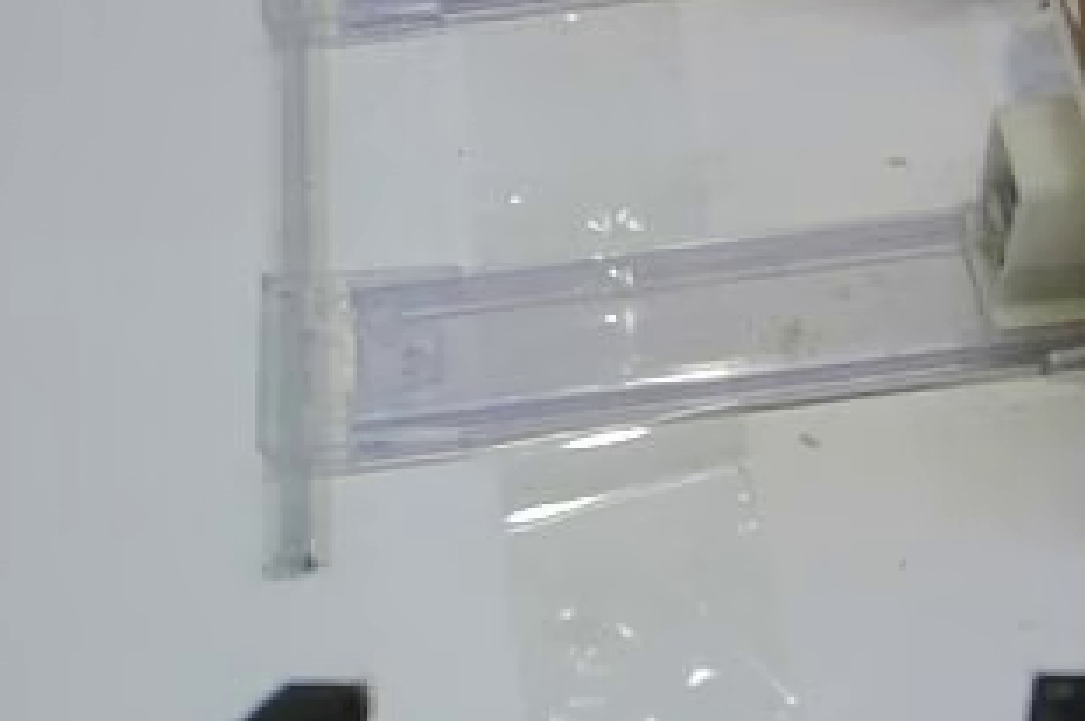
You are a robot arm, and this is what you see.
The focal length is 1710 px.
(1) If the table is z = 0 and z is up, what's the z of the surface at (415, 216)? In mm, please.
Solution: Around 0 millimeters
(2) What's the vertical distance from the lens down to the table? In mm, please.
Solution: Around 269 millimeters
